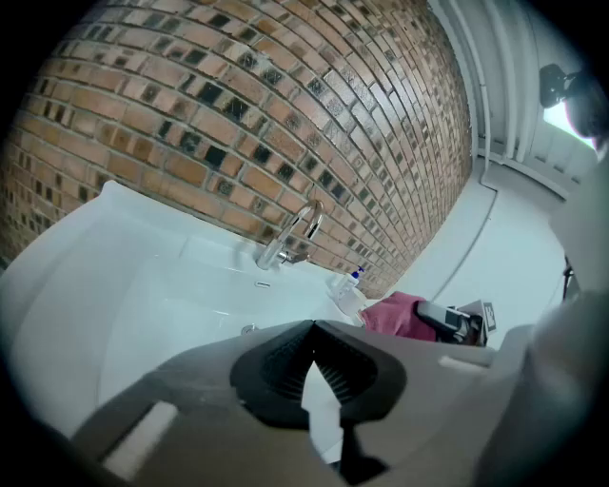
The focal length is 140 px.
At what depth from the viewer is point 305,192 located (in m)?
0.44

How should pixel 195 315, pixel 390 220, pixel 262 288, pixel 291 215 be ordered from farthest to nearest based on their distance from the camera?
1. pixel 390 220
2. pixel 291 215
3. pixel 262 288
4. pixel 195 315

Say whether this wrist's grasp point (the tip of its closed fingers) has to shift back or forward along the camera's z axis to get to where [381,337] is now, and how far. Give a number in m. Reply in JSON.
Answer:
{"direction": "back", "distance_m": 0.041}

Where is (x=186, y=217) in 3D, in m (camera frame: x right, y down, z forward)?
(-0.315, -0.075, 0.308)

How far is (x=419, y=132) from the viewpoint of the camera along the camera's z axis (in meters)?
0.47

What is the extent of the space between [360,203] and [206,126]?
55.6 cm

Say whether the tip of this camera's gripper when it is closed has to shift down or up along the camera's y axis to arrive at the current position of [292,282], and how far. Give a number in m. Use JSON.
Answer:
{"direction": "down", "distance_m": 0.072}

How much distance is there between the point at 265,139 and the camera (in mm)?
310

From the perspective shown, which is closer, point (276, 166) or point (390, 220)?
point (276, 166)

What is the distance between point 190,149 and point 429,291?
5.563ft

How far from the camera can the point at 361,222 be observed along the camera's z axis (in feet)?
1.99

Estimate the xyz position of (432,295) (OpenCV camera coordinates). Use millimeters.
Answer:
(1107, 438, 997)

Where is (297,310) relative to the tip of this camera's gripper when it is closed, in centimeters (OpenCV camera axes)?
(-3.8, 14.3, 30.3)

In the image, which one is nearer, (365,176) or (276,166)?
(276,166)

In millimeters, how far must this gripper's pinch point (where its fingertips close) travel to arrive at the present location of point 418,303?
182

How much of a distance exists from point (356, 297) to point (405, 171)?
62.0 cm

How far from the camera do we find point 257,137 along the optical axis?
301 millimetres

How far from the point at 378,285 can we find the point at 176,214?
128.9 centimetres

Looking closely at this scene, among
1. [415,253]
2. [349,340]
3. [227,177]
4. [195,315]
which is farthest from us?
[415,253]

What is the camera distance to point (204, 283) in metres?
0.28

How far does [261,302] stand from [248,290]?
0.05m

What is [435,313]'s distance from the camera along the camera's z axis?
162 millimetres

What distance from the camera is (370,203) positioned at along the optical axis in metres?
0.57

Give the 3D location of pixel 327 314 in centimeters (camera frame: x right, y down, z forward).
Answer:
(7.3, 24.5, 48.2)

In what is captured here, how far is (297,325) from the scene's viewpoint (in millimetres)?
93

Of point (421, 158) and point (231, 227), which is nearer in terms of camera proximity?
point (231, 227)

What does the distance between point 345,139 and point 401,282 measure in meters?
1.34
